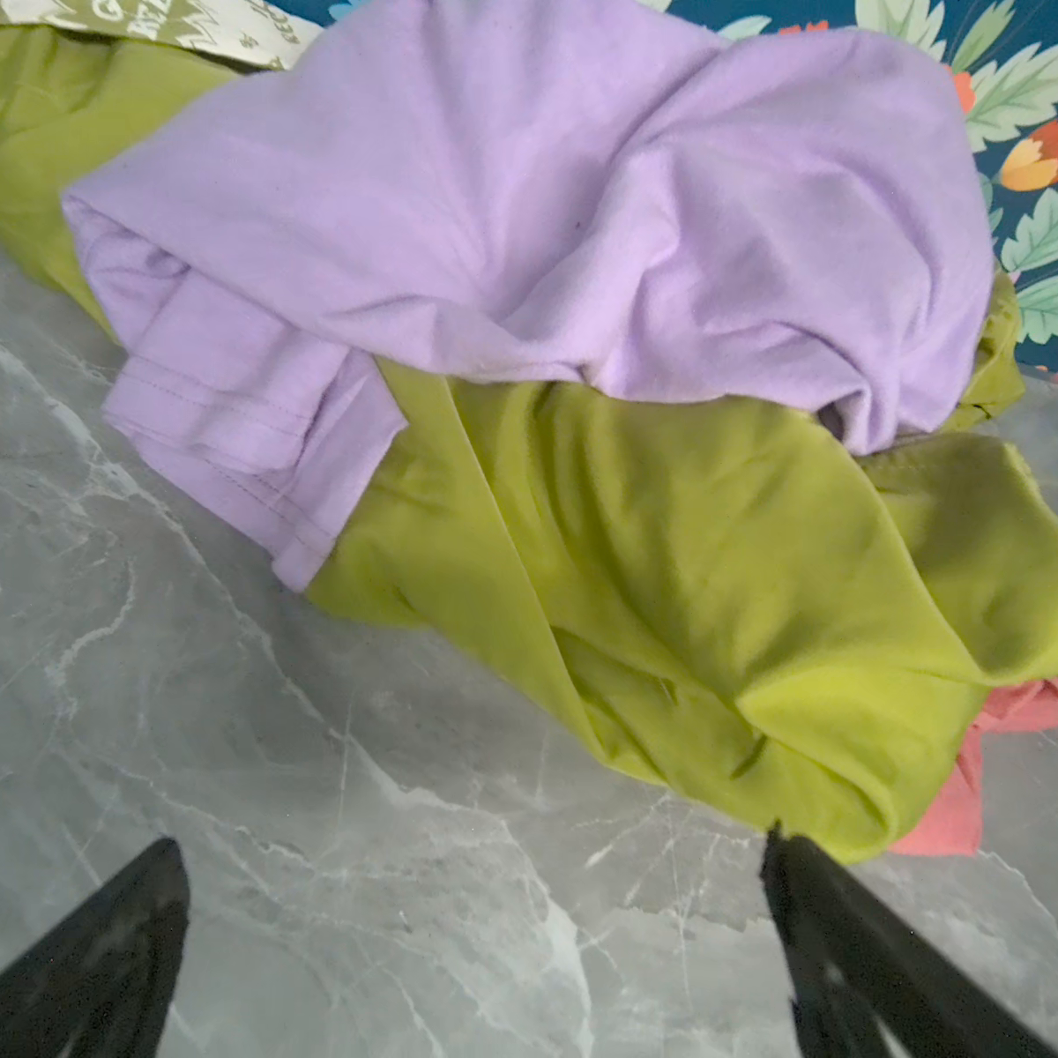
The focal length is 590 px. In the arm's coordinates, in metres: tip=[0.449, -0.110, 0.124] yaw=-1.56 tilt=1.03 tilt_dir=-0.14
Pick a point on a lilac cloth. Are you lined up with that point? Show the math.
Lilac cloth: at (517, 189)
Spot straight below the gripper: (397, 897)
Gap right in the picture: about 0.018 m
Gap up in the picture: about 0.212 m
Picture right, in the arm's axes = (cos(yaw), sin(yaw)) = (cos(-1.56), sin(-1.56)) = (0.011, -1.000)
Picture up, in the arm's axes = (-sin(yaw), cos(yaw)) = (1.000, 0.011)
Move = gap right * picture right + gap up * picture up = 0.018 * (0.011, -1.000) + 0.212 * (1.000, 0.011) = (0.212, -0.016) m
Goal = tip + move = (0.449, -0.110) + (0.212, -0.016) = (0.661, -0.126) m
Distance to move = sqrt(0.212^2 + (-0.016)^2) = 0.213 m
Lined up (within 0.02 m)? 0.213 >= 0.02, so no
